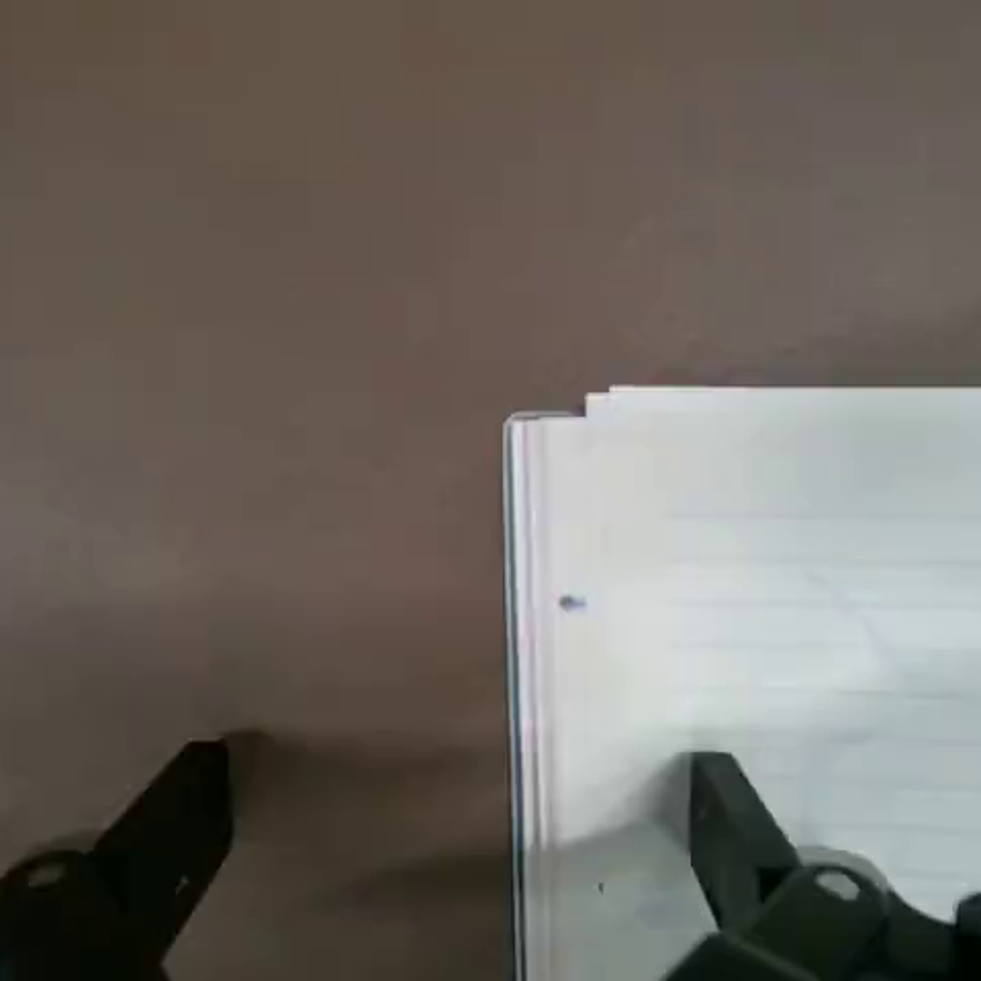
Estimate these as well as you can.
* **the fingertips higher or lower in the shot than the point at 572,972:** higher
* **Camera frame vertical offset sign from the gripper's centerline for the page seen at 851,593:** up
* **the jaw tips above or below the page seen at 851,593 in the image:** below
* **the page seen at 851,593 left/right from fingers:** 7.0 cm to the right
